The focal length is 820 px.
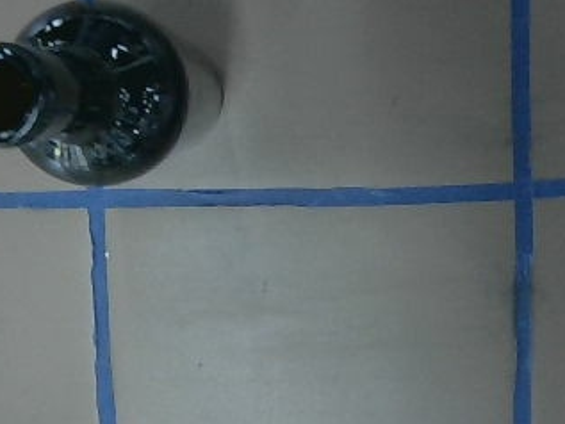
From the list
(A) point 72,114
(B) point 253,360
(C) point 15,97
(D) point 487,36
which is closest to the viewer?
(C) point 15,97

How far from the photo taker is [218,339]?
0.481 metres

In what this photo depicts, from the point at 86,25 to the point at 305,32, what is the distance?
0.586 feet

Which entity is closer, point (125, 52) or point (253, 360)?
point (125, 52)

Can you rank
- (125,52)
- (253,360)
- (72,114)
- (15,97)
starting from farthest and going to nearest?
(253,360) → (125,52) → (72,114) → (15,97)

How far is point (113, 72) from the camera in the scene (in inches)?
11.34

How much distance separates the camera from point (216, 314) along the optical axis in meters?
0.479

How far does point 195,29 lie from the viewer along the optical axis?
18.00 inches

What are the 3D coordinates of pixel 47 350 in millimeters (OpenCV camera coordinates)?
(-138, 81, 485)

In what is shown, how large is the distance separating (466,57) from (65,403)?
0.306m

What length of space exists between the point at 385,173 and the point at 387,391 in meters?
0.127

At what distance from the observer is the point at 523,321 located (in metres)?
0.475

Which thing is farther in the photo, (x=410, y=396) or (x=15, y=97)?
(x=410, y=396)

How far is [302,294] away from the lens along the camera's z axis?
18.74 inches

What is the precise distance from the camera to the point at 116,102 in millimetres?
282

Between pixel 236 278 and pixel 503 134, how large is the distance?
17.1 centimetres

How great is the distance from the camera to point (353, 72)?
1.501 feet

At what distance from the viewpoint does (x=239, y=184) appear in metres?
0.468

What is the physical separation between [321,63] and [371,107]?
37mm

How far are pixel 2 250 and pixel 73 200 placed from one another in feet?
0.170

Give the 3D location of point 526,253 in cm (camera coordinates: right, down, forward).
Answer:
(13.8, 2.4, 46.9)

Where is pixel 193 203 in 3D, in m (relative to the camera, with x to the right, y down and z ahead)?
(-0.051, -0.005, 0.471)

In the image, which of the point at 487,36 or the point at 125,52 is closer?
the point at 125,52
